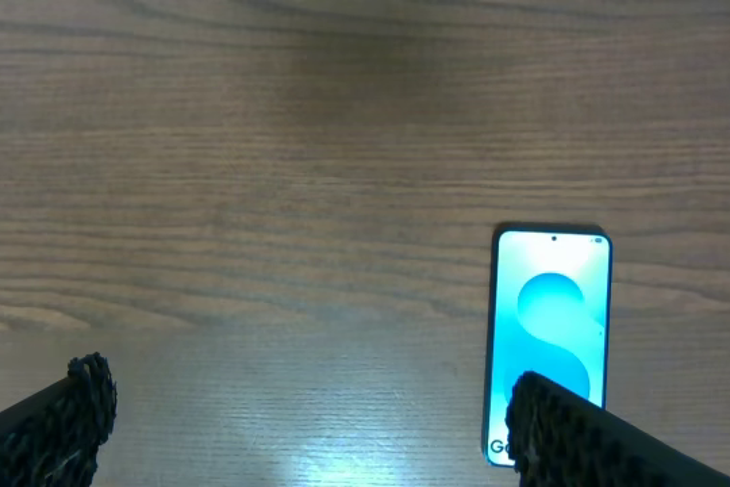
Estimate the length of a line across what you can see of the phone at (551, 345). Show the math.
Real size ≈ 7.5 cm
Endpoints: (488, 342), (606, 348)
Size in the image = √((606 − 488)² + (348 − 342)²) = 118 px
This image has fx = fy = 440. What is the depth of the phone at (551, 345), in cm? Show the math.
Distance from the camera = focal length × real size ÷ size in the image = 440 × 7.5 ÷ 118 = 28.0 cm
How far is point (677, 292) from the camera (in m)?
0.293
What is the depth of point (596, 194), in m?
0.298
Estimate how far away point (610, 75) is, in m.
0.299
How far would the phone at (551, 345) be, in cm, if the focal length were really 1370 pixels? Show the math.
Distance from the camera = focal length × real size ÷ size in the image = 1370 × 7.5 ÷ 118 = 87.1 cm
